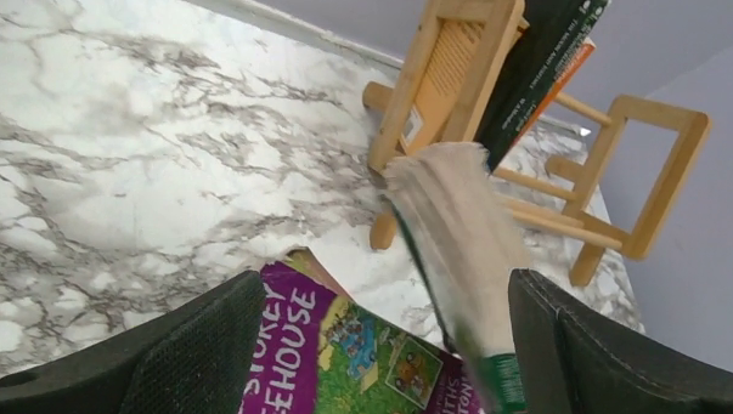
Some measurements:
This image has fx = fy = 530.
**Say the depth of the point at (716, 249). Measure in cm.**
75.7

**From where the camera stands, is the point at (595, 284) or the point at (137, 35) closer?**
point at (137, 35)

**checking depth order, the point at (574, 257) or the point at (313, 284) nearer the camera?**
point at (313, 284)

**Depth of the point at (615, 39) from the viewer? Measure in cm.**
74.3

